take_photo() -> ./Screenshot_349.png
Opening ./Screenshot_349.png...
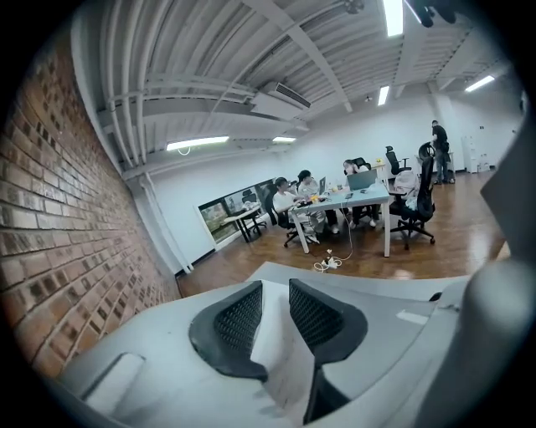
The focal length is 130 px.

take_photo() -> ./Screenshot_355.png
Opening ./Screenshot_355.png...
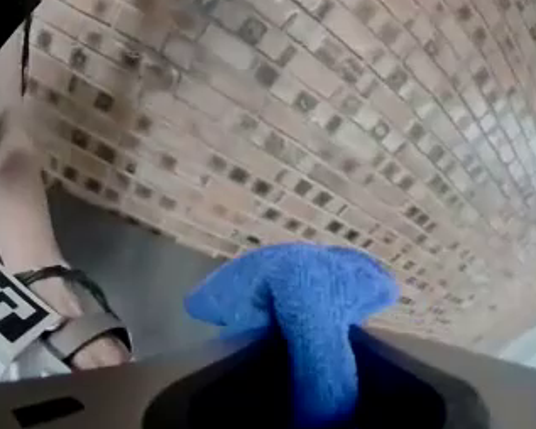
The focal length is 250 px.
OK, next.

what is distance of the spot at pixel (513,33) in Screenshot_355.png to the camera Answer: 1.3 ft
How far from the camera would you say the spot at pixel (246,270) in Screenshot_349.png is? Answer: 6.7 ft
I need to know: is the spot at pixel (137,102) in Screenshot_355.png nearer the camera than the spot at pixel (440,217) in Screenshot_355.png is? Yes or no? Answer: Yes
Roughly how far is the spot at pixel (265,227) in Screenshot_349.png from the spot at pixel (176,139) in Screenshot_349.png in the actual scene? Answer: 10.7 ft
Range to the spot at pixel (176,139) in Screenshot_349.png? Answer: 7.1 ft
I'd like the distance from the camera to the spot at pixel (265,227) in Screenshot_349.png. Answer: 12.4 ft
